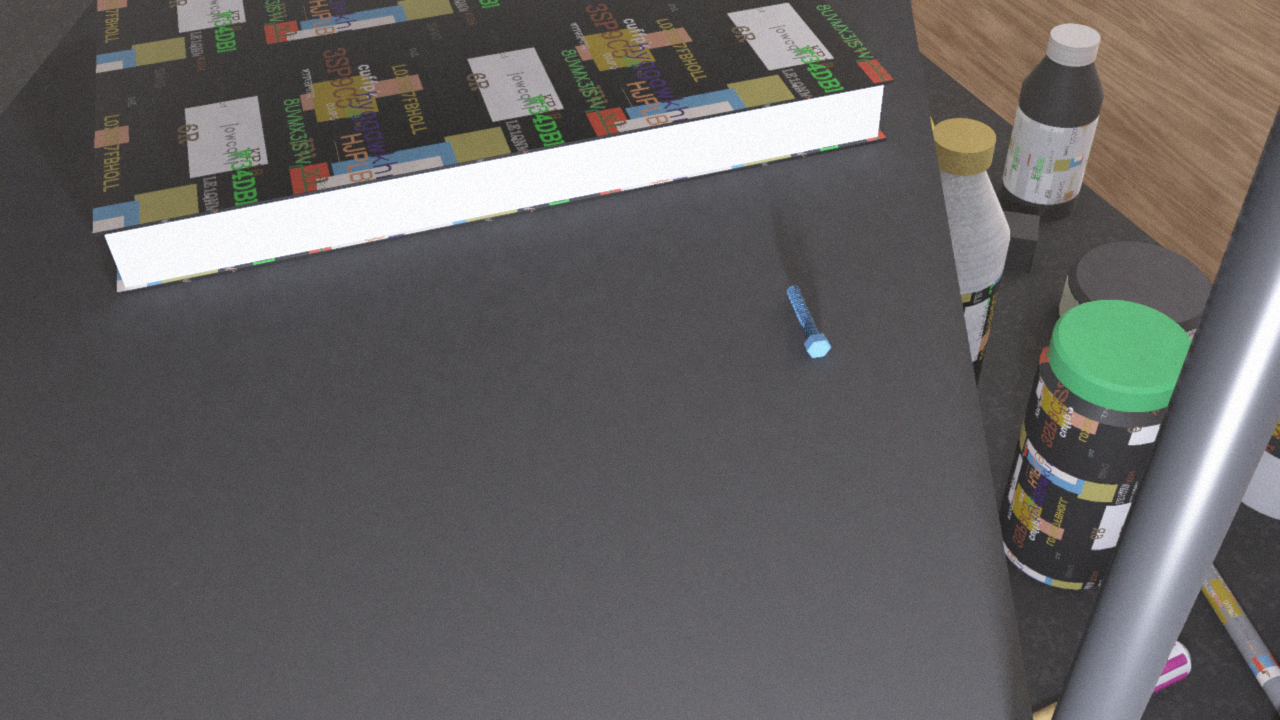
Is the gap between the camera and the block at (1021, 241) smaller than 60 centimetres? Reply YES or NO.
NO
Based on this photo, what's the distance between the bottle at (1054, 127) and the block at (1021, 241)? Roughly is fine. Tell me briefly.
About 8 centimetres apart.
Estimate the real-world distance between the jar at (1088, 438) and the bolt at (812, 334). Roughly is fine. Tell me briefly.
Around 33 centimetres.
